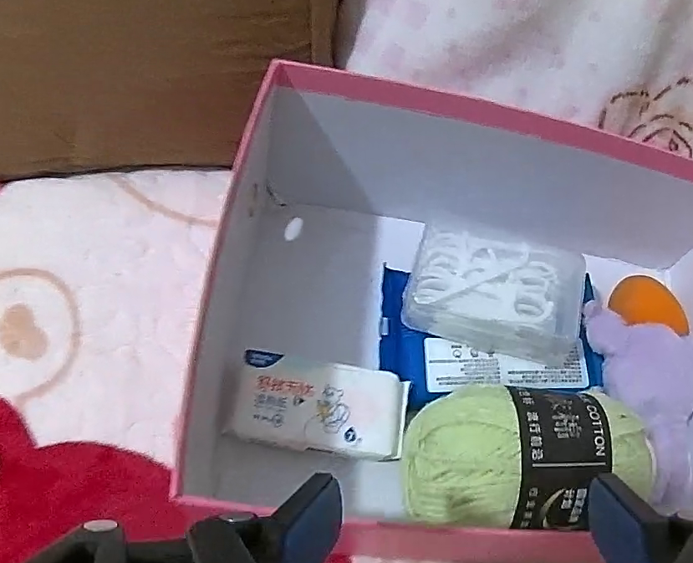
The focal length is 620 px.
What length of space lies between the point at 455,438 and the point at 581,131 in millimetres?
167

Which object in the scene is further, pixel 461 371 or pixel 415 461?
pixel 461 371

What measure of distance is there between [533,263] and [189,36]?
21.9cm

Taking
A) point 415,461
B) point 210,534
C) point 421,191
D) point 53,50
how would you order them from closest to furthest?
point 210,534
point 415,461
point 53,50
point 421,191

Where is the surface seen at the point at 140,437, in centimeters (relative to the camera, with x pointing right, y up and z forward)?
(-10.4, -7.4, 29.1)

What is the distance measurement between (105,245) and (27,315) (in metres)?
0.06

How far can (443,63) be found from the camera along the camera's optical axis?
0.32 metres

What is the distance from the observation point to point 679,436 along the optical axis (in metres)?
0.29

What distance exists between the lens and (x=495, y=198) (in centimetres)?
35.2

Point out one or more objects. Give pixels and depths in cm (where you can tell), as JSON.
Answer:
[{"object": "black paper band", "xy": [527, 457]}, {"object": "pink-rimmed white cardboard box", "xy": [511, 545]}, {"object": "purple plush toy", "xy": [657, 377], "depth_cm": 29.8}, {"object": "white tissue packet", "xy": [323, 411], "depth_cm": 29.1}]

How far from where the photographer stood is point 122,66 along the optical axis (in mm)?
309

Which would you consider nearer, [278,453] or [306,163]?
[278,453]

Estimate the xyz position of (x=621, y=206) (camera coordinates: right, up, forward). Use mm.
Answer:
(159, 47, 340)

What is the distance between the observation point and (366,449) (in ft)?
0.94

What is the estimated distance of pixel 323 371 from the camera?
11.76 inches

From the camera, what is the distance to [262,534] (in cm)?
10.4

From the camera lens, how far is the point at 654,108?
310 mm

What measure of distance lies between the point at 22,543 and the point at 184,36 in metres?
0.26
